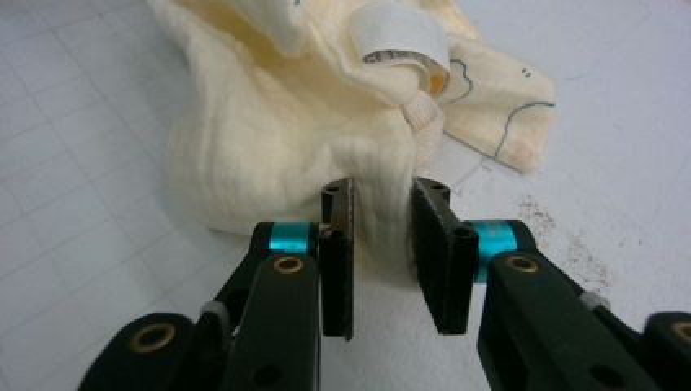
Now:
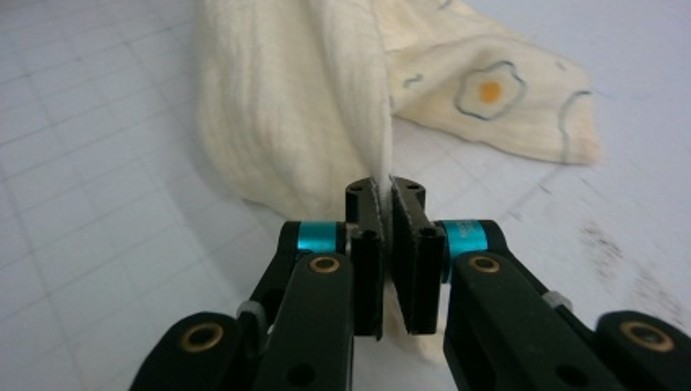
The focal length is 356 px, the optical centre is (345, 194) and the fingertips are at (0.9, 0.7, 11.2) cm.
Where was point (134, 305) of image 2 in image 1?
[66, 303]
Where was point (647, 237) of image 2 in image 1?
[578, 207]
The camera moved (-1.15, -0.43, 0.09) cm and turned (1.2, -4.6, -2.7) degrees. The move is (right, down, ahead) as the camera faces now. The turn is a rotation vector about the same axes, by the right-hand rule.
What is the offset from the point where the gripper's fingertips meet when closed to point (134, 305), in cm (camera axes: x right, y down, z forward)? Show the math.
Match in image 1: (66, 303)
Lens distortion: small
Corrected for the turn = (66, 303) rotated by (-1.2, 4.6, 2.7) degrees = (103, 293)
Parallax in x = 103 - 134 = -31 px
Pixels from centre = 103 - 345 = -242 px
Depth = (focal length * move right - pixels from centre * move ahead) / parallax = (356 * (-1.15) - (-242) * 0.09) / (-31) = (-409.4 - (-21.78)) / (-31) = -387.62 / (-31) = 12.5 cm
Right of the camera = (x - centre x) * depth / focal length = (134 - 345) * 12.5 / 356 = -7.4 cm
Down from the camera = (y - centre y) * depth / focal length = (305 - 194) * 12.5 / 356 = 3.9 cm
From the fingertips = (right, down, depth) - fingertips = (-7.4, 3.9, 12.5) - (0.9, 0.7, 11.2) = (-8.3, 3.2, 1.3) cm
Between the fingers? no
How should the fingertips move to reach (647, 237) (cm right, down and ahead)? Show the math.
Match in image 1: (578, 207)
Lens distortion: small
Corrected for the turn = (578, 207) rotated by (-1.2, 4.6, 2.7) degrees = (620, 228)
Parallax in x = 620 - 647 = -27 px
Pixels from centre = 620 - 345 = 275 px
Depth = (focal length * move right - pixels from centre * move ahead) / parallax = (356 * (-1.15) - 275 * 0.09) / (-27) = (-409.4 - 24.75) / (-27) = -434.15 / (-27) = 16.1 cm
Right of the camera: about 13.9 cm
Down from the camera: about 1.9 cm
From the fingertips = (right, down, depth) - fingertips = (13.9, 1.9, 16.1) - (0.9, 0.7, 11.2) = (13.0, 1.2, 4.9) cm
Between the fingers? no
